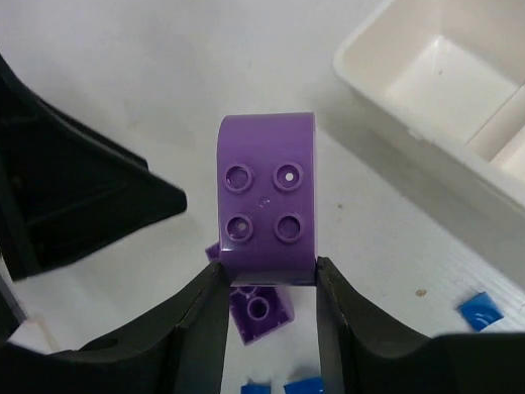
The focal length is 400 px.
In the real scene, the white tray at (417, 136) and the curved purple brick at (267, 197) are separated by 10.0 cm, point to point.
